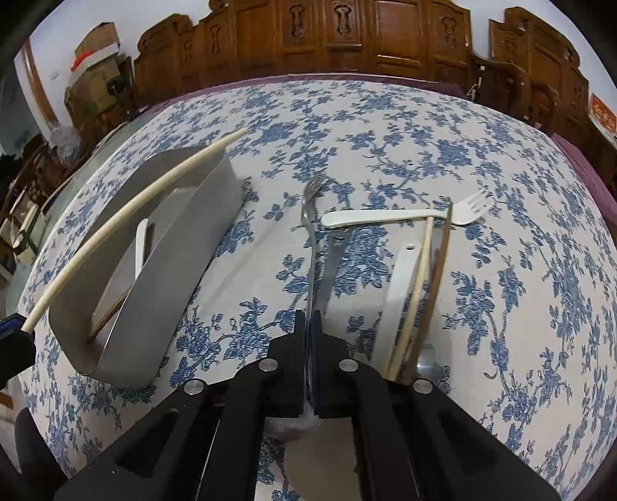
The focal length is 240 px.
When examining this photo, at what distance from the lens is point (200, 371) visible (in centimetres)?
13.3

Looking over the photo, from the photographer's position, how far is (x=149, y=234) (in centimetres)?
20.6

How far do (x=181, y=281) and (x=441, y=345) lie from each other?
0.583 ft

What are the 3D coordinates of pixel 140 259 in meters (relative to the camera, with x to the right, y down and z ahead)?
(-0.151, -0.001, 0.178)

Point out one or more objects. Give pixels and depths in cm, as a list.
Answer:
- white spoon handle (401, 278): 14.3 cm
- tray wall (174, 270): 14.1 cm
- white fork (386, 218): 17.7 cm
- metal fork (309, 216): 19.3 cm

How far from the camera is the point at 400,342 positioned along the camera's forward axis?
4.87 inches

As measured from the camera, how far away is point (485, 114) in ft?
1.007

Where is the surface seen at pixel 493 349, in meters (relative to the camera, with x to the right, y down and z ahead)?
(0.125, 0.060, 0.114)

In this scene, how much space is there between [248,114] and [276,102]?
60 mm

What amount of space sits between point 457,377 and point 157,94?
1939mm

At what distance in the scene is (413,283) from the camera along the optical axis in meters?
0.144

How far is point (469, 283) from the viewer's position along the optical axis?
14.3 centimetres

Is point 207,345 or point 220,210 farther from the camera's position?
point 220,210

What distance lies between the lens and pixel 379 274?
0.515 feet

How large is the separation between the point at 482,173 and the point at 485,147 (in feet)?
0.276

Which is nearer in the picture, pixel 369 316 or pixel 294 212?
pixel 369 316

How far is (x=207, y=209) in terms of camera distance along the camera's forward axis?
16.3cm

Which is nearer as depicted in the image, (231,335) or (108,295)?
(231,335)
